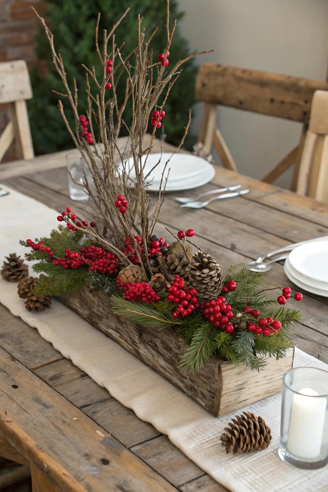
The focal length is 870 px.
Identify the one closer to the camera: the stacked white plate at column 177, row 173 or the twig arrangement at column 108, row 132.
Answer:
The twig arrangement, I think.
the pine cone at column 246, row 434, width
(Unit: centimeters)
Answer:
That'd be about 5.4 cm.
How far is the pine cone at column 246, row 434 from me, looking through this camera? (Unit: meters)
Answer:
Its depth is about 1.193 m.
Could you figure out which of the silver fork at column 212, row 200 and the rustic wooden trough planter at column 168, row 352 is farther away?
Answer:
Looks like the silver fork.
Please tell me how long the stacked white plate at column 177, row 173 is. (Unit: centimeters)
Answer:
Maybe 24.7 cm.
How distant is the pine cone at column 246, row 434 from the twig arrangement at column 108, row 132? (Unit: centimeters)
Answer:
About 65.0 cm.
